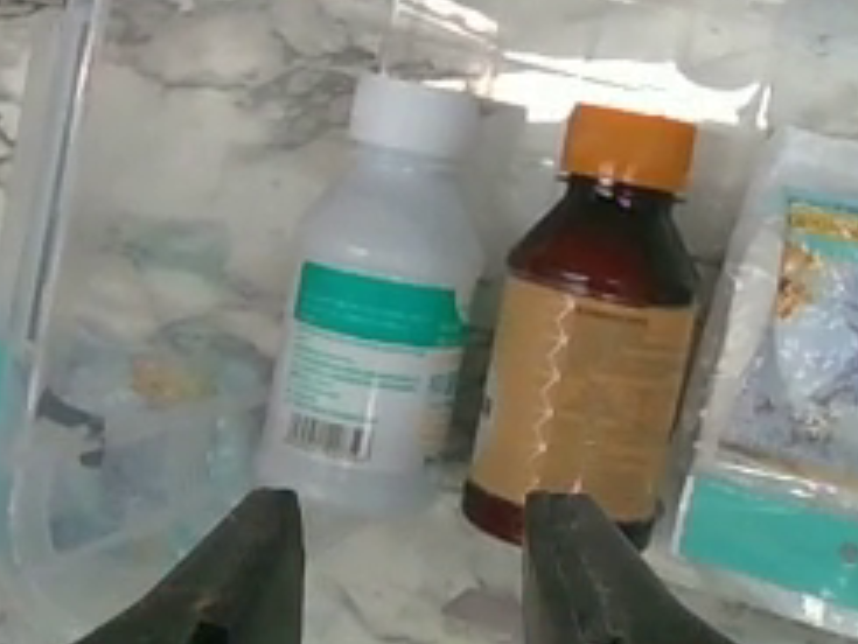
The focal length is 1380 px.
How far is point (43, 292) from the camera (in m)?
0.25
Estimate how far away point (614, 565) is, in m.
0.12
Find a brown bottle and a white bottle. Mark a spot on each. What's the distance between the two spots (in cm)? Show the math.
Brown bottle: pixel (597, 302), depth ~ 29.6 cm
White bottle: pixel (386, 243), depth ~ 30.8 cm
Offset in the image plane ~ 4.8 cm
Depth offset = 30.8 - 29.6 = 1.2 cm
Total distance = sqrt(offset in the image plane**2 + depth offset**2) = sqrt(4.8**2 + 1.2**2) = 4.9 cm
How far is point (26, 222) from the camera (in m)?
0.25
